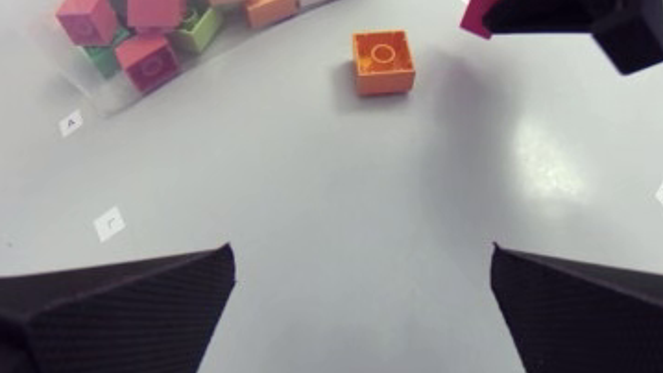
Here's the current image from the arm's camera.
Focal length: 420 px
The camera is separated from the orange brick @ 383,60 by 23.2 cm.
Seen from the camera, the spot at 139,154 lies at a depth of 23.3 cm.
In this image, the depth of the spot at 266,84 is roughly 24.6 cm.
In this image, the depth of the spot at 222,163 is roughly 22.8 cm.
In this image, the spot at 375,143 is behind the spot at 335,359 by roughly 4.0 cm.
